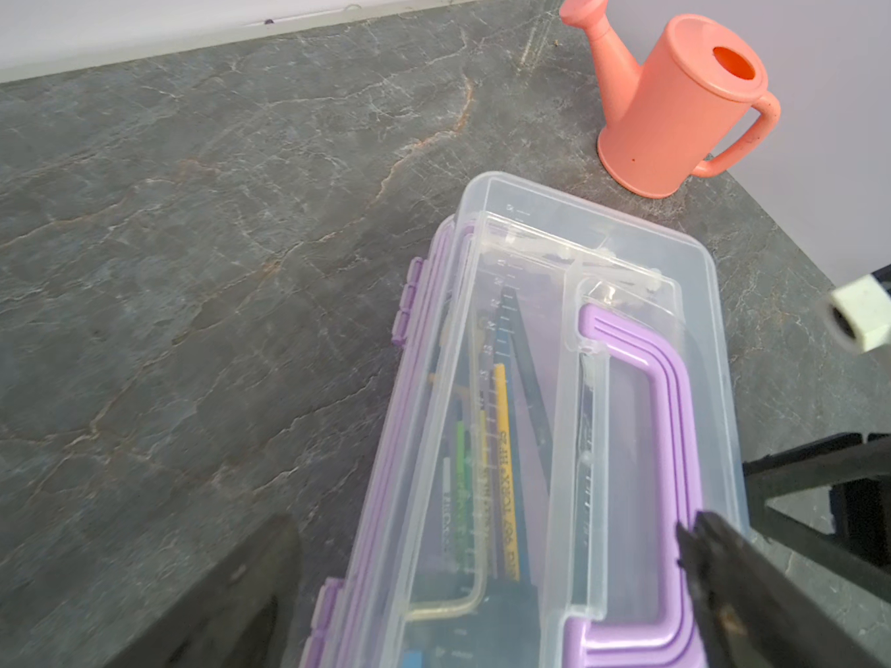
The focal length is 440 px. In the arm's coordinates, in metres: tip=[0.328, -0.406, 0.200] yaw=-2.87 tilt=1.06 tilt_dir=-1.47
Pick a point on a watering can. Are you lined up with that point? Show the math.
Watering can: pixel (673, 101)
Where the gripper would land if it went straight down: (390, 568)
Error right in the image ≈ 0.184 m
Error up in the image ≈ 0.305 m
Image right, in the arm's axes = (cos(yaw), sin(yaw)) = (cos(-2.87), sin(-2.87)) = (-0.963, -0.268)
Image up, in the arm's axes = (-sin(yaw), cos(yaw)) = (0.268, -0.963)
Move = error right · image right + error up · image up = 0.184 · (-0.963, -0.268) + 0.305 · (0.268, -0.963) = (-0.095, -0.343) m
Goal = tip + move = (0.328, -0.406) + (-0.095, -0.343) = (0.233, -0.749) m
Distance to move = √((-0.095)² + (-0.343)²) = 0.356 m
Lined up (within 0.02 m)? 0.356 ≥ 0.02, so no
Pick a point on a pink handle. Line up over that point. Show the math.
Pink handle: pixel (770, 109)
Where the gripper would land if it went straight down: (390, 568)
Error right in the image ≈ 0.277 m
Error up in the image ≈ 0.316 m
Image right, in the arm's axes = (cos(yaw), sin(yaw)) = (cos(-2.87), sin(-2.87)) = (-0.963, -0.268)
Image up, in the arm's axes = (-sin(yaw), cos(yaw)) = (0.268, -0.963)
Move = error right · image right + error up · image up = 0.277 · (-0.963, -0.268) + 0.316 · (0.268, -0.963) = (-0.182, -0.379) m
Goal = tip + move = (0.328, -0.406) + (-0.182, -0.379) = (0.146, -0.785) m
Distance to move = √((-0.182)² + (-0.379)²) = 0.420 m
Lined up before the move (within 0.02 m)? 0.420 ≥ 0.02, so no
